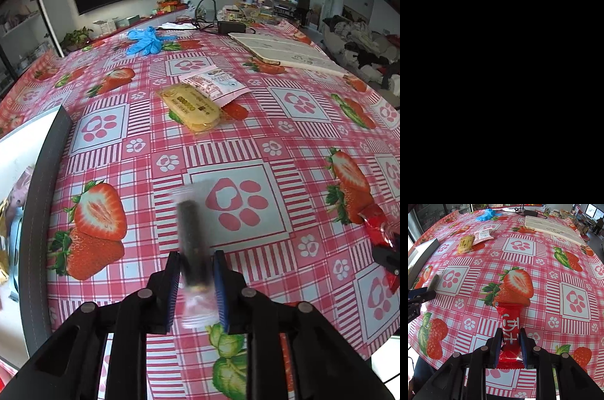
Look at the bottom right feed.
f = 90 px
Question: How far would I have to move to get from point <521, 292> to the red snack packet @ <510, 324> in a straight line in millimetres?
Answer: 60

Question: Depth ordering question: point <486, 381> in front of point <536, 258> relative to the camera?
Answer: Yes

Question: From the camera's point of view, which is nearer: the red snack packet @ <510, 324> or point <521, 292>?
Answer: red snack packet @ <510, 324>

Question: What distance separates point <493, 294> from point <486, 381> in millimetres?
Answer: 133

